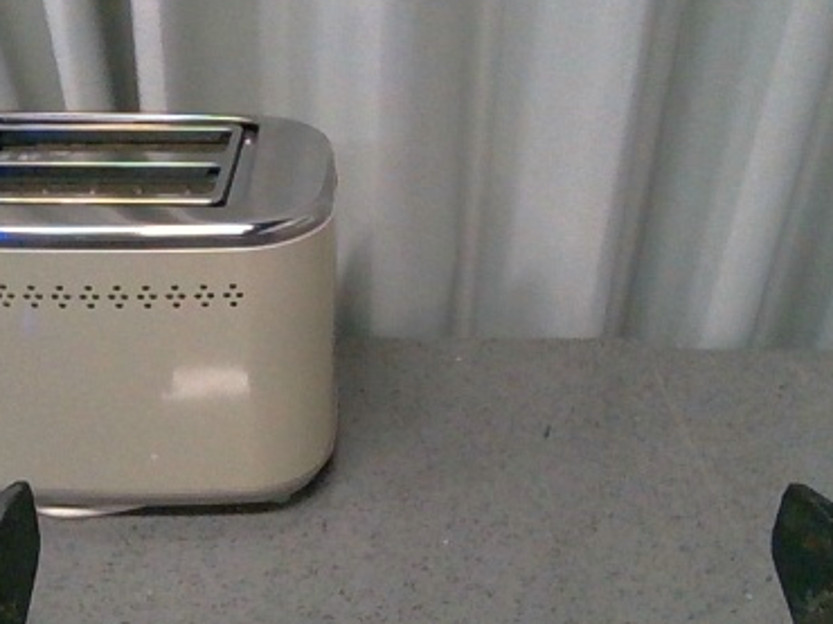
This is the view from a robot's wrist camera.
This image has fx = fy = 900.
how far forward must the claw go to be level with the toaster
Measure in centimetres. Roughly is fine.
The toaster: 28 cm.
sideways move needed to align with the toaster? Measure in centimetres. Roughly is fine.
Estimate: 11 cm to the left.
